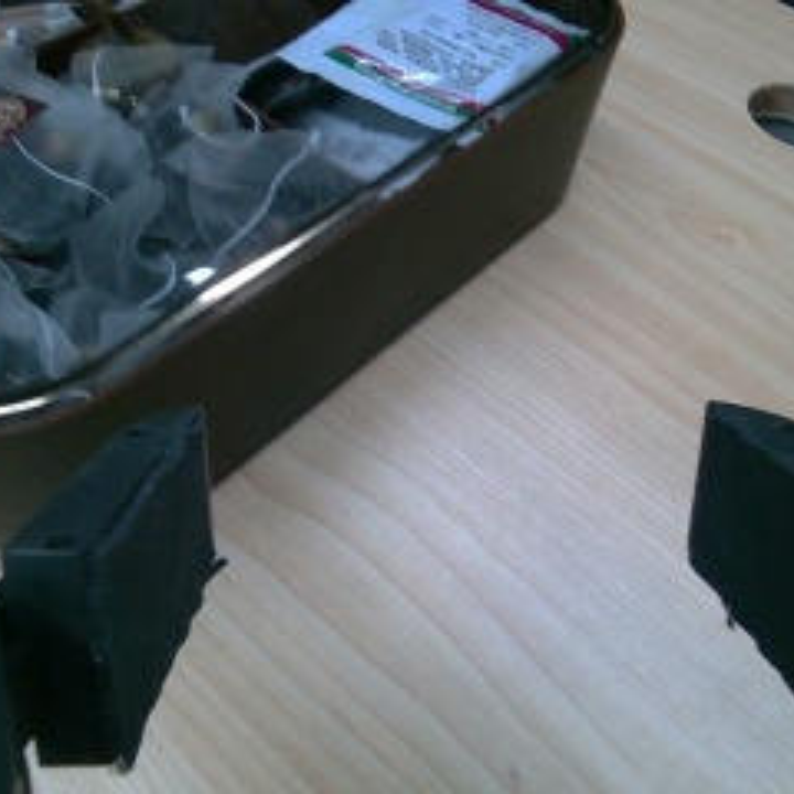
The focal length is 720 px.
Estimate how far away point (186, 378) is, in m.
0.156
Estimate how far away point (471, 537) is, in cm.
19.4
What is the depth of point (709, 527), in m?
0.095
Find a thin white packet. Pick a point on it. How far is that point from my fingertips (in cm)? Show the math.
Where the fingertips would meet: pixel (446, 438), depth: about 11.2 cm
Thin white packet: pixel (428, 57), depth: about 21.8 cm
Ahead = object depth - fingertip depth = 21.8 - 11.2 = 10.6 cm
Right of the fingertips: about 0.3 cm
Down from the fingertips: about -10.9 cm
Straight-line distance = sqrt(ahead^2 + right^2 + down^2) = sqrt(10.6^2 + 0.3^2 + (-10.9)^2) = 15.2 cm
